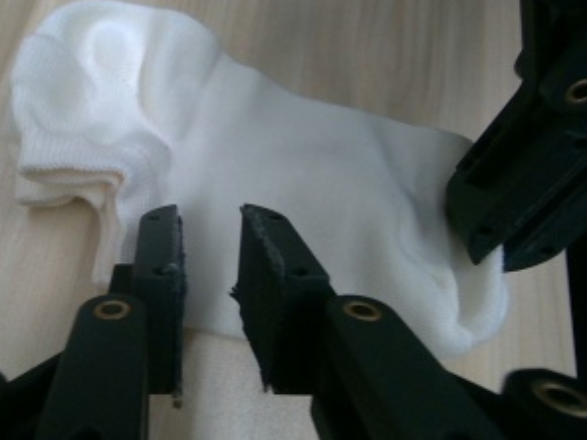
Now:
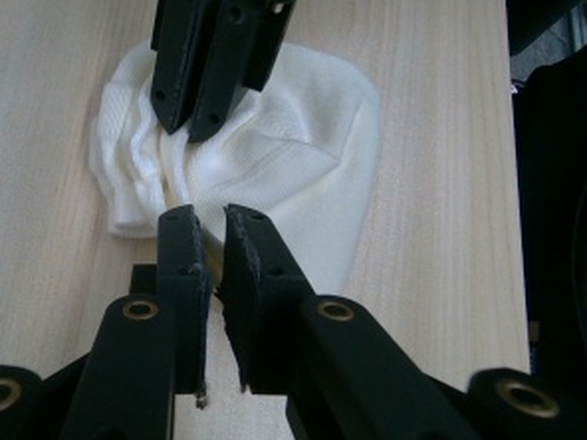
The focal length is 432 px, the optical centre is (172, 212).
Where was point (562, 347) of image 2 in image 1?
out of view
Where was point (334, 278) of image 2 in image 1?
hidden
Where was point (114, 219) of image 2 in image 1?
hidden
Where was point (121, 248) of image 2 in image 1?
hidden
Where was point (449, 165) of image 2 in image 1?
hidden
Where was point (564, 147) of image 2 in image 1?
out of view
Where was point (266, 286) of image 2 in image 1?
on the gripper
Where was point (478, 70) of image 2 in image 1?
hidden
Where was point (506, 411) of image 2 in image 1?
on the gripper
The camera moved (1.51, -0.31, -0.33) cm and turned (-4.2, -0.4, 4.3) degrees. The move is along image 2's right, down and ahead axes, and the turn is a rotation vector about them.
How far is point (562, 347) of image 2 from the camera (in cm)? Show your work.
Same point in image 1: out of view, so can't triangulate
Depth by eye ≈ 22.7 cm
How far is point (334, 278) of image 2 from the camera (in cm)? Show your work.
Same point in image 1: hidden, so can't triangulate
Depth by eye ≈ 11.3 cm
